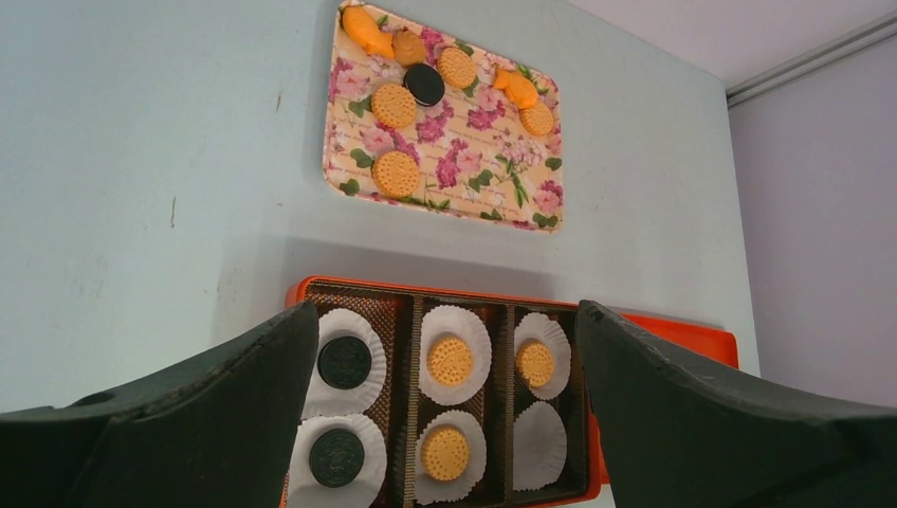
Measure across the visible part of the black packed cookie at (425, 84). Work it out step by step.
True span: about 4.6 cm
Edges: (411, 67), (438, 101)
Span in pixels = sqrt((438 - 411)^2 + (101 - 67)^2) = 43 px
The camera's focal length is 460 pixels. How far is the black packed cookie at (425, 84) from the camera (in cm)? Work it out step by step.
Distance = focal length * true span / span in pixels = 460 * 4.6 / 43 = 49.2 cm
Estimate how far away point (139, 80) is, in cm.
37.0
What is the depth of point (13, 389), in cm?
30.3
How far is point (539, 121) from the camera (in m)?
0.57
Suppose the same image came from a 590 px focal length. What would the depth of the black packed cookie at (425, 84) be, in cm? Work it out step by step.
Distance = focal length * true span / span in pixels = 590 * 4.6 / 43 = 63.1 cm
